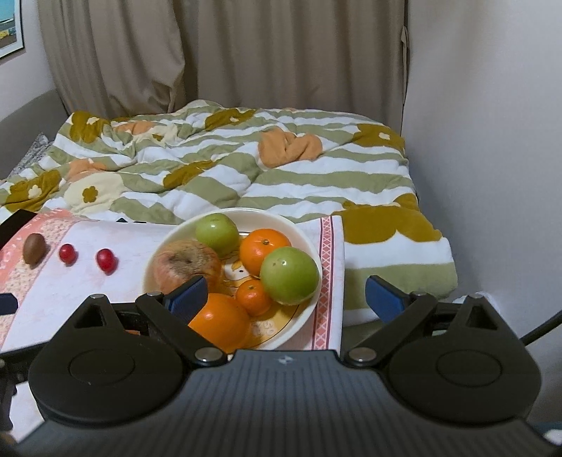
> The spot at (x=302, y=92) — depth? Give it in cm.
The spot at (x=302, y=92) sits about 127.2 centimetres away.
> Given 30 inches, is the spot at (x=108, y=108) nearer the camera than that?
nope
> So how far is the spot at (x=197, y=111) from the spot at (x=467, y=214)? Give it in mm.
Roughly 1211 millimetres.
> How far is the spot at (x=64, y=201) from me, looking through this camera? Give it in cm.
Its depth is about 70.6 centimetres.
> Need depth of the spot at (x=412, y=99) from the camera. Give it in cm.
Close to 100.1 centimetres.
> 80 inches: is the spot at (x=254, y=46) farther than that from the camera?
nope
